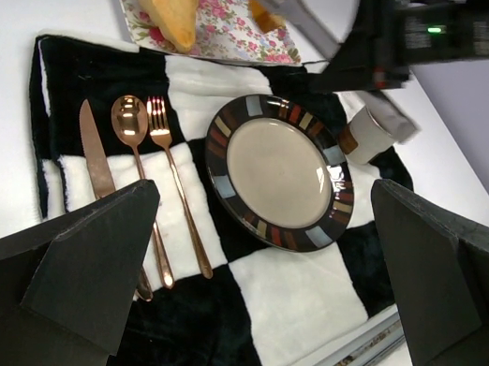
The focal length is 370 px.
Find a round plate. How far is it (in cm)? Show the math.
Location: (277, 167)
Opposite edges: (222, 107), (337, 237)
Span in the image = sqrt((337 - 222)**2 + (237 - 107)**2) = 174 px
Real span ~ 21.9 cm
Distance = focal length * real span / span in the image = 370 * 21.9 / 174 = 46.6 cm
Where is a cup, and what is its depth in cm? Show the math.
Location: (363, 139)
Opposite edges: (348, 123), (376, 154)
Span in the image = sqrt((376 - 348)**2 + (154 - 123)**2) = 42 px
Real span ~ 6.4 cm
Distance = focal length * real span / span in the image = 370 * 6.4 / 42 = 56.4 cm
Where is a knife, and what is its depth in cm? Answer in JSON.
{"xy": [98, 168], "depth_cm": 35.8}
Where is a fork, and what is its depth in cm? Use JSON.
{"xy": [156, 108], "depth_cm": 42.9}
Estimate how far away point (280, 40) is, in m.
0.664
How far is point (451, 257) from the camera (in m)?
0.081
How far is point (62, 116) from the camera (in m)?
0.363
